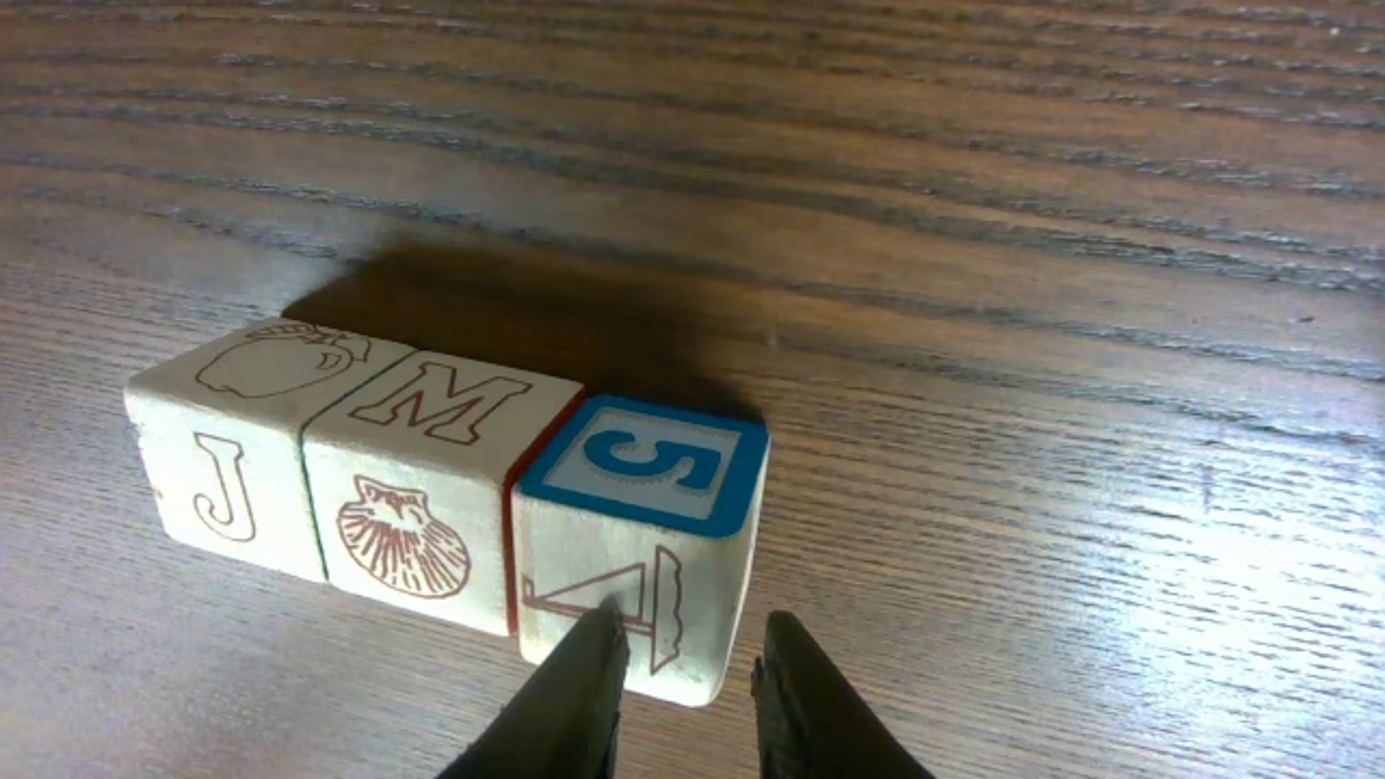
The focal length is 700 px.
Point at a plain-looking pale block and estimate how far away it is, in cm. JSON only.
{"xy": [223, 403], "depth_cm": 10.0}
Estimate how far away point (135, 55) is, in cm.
11.2
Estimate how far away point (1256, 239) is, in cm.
8.3
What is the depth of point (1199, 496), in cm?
9.7
